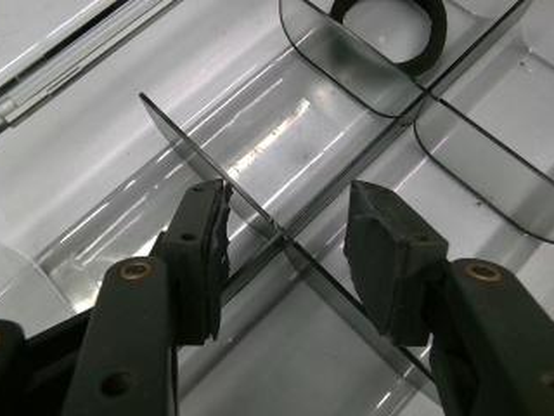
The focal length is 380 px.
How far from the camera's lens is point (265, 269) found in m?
0.117

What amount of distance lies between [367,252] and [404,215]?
11mm

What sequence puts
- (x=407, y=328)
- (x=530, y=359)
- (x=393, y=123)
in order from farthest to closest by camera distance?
(x=393, y=123) > (x=407, y=328) > (x=530, y=359)

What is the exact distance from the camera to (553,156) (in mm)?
131

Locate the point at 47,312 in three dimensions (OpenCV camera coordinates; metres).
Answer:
(-0.067, 0.031, 0.106)

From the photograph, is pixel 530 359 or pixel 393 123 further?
pixel 393 123

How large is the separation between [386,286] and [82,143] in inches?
4.59

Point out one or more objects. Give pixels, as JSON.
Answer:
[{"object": "divider", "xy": [244, 200]}]

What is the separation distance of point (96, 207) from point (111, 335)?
0.091 meters

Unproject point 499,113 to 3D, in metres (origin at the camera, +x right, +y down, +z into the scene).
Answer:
(0.079, -0.034, 0.137)

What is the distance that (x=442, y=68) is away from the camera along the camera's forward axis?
14.3cm

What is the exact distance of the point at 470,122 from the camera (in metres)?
0.105

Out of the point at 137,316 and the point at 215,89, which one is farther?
the point at 215,89

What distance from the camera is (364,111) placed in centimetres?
13.6

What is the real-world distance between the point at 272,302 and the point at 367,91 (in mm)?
81

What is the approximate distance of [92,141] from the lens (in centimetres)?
13.2

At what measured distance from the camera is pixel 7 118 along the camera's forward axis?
3.34 inches

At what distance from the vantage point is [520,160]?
3.97 inches
